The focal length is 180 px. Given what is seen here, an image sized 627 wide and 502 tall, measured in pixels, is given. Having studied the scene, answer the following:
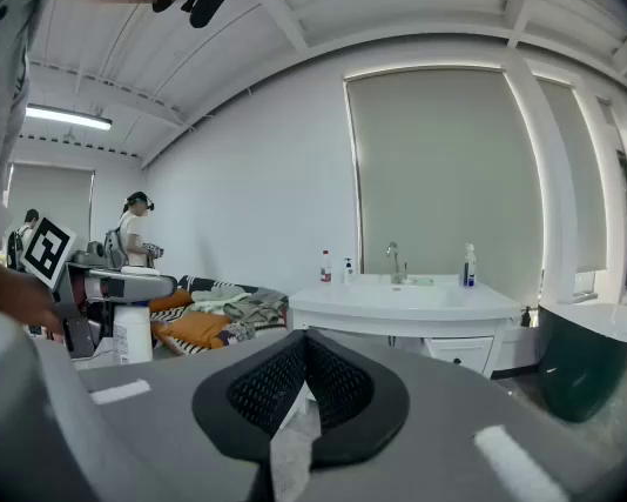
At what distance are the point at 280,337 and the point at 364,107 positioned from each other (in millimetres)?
1743

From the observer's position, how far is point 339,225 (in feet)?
4.021

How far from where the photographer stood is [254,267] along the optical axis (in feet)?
5.018

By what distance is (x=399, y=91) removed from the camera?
1.086 m

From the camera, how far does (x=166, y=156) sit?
84.99 inches

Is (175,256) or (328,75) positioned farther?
(175,256)

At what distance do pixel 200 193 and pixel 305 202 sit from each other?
1.382 m

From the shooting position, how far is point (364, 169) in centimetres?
129.2

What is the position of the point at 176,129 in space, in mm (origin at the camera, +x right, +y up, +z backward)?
(-1911, 1679, -1769)

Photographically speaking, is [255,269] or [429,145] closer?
[429,145]

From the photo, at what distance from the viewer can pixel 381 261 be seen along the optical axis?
51.96 inches

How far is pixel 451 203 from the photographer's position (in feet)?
3.551

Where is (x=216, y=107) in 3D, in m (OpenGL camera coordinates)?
(-1.204, 1.788, -1.647)

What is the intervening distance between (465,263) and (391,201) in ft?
2.171

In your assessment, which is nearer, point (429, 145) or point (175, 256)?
point (429, 145)

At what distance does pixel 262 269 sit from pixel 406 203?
1.274m

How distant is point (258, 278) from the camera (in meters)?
1.519

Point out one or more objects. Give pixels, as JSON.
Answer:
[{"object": "thin pale sheet", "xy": [288, 454]}]
